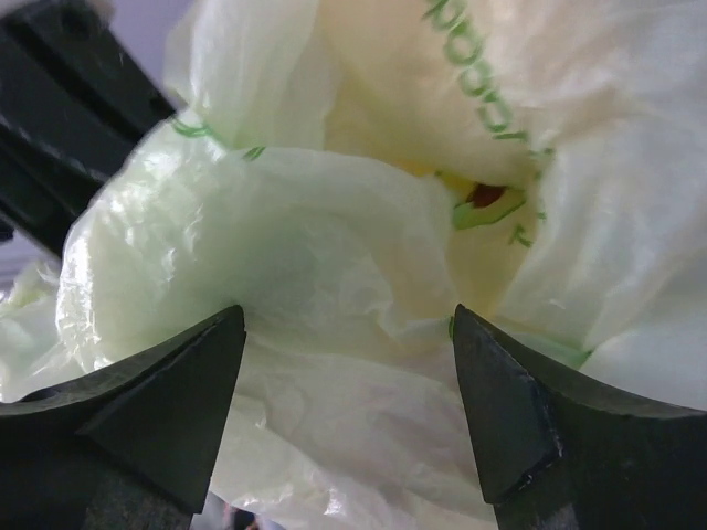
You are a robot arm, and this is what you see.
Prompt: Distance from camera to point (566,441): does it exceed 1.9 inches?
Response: Yes

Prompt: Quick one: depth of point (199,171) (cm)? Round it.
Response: 12 centimeters

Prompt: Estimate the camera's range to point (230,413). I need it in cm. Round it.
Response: 14 centimeters

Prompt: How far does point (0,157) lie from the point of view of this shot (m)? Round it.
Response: 0.13 meters

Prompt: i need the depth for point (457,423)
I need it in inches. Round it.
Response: 6 inches

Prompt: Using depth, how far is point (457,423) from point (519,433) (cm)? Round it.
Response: 6 centimeters

